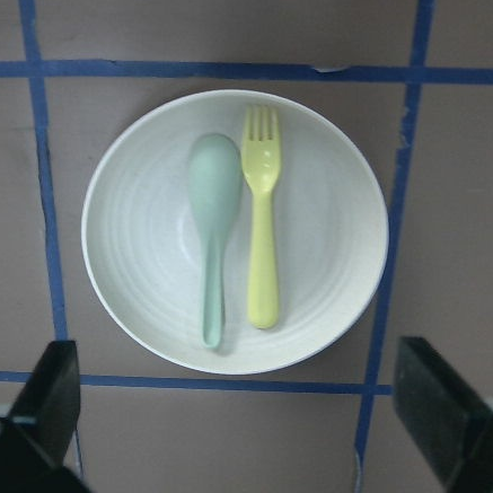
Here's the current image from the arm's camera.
### Is the plate at (139, 238) left or right of the robot hand?
left

### how far to the fork at (262, 137) from the fingertips
(in mm)
195

